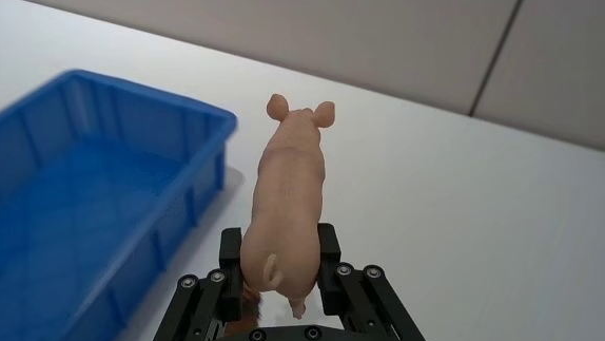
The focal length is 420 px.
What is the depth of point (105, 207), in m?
0.350
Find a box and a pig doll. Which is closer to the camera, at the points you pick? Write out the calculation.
Box: at (69, 199), depth ~ 35.3 cm
Pig doll: at (291, 189), depth ~ 16.8 cm
Comparison: 16.8 < 35.3
Answer: pig doll
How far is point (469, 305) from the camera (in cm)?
30.2
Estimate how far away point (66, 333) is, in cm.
19.9
